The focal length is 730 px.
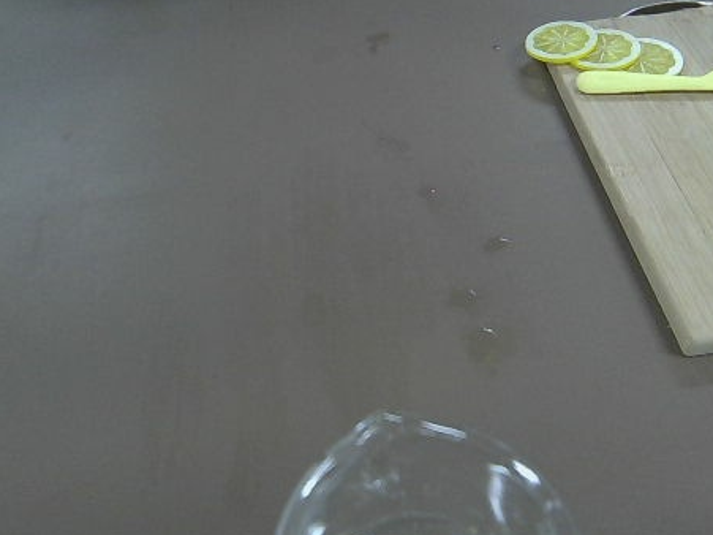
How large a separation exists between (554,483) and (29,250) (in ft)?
1.31

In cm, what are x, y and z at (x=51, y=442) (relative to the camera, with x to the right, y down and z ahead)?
(-18.2, 10.4, 44.2)

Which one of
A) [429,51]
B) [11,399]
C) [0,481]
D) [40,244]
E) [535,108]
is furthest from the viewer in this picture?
[429,51]

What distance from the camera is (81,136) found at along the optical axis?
621 mm

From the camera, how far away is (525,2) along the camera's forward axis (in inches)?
27.04

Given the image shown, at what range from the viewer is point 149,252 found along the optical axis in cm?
53.1

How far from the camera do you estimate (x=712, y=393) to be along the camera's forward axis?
423 millimetres

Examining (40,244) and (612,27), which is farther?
(612,27)

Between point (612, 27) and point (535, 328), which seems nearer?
point (535, 328)

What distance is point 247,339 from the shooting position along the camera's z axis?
476mm

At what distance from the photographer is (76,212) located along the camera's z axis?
564 mm

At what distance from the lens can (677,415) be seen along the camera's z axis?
41.7 centimetres

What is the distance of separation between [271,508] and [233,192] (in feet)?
0.82

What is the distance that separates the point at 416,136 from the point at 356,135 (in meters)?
0.05

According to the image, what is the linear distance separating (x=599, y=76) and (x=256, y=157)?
279 mm

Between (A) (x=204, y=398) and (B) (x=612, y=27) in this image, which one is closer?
(A) (x=204, y=398)

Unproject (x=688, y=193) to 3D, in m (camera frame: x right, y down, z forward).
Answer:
(0.226, -0.050, 0.496)

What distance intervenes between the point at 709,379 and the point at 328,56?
1.373 feet

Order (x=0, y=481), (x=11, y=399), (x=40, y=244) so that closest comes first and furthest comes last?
(x=0, y=481)
(x=11, y=399)
(x=40, y=244)

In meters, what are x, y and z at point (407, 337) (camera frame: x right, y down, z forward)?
(0.032, 0.044, 0.466)

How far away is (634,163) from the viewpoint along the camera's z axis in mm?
519

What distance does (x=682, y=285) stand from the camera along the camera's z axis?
0.45 meters

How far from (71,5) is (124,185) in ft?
1.01
